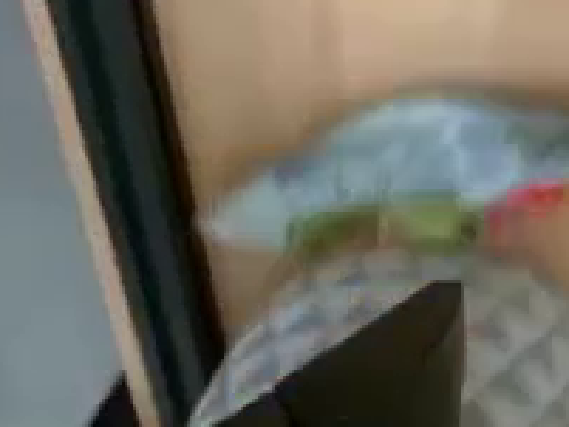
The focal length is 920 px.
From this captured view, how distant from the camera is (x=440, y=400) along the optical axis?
0.286 ft

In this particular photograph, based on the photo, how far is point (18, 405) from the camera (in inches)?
64.38

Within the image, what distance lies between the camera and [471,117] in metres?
0.26

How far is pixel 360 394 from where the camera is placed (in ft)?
0.25

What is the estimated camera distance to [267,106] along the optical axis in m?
0.29

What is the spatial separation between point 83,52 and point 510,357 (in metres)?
0.15

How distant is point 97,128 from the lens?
28.9 cm

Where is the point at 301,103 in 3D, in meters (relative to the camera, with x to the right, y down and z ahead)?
(0.006, -0.033, 0.283)

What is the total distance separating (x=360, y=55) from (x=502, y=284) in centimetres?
7.9

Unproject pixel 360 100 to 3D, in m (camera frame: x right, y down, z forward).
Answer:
(0.023, -0.034, 0.277)

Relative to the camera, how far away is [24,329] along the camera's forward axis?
155.3 cm

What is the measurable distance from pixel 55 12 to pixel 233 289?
10.1 centimetres

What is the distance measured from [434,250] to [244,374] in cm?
6.4

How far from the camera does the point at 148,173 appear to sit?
29.3cm

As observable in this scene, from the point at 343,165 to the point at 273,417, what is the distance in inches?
8.02

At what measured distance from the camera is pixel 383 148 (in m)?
0.27

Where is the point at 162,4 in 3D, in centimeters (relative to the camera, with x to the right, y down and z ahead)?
(-3.3, -6.0, 27.9)
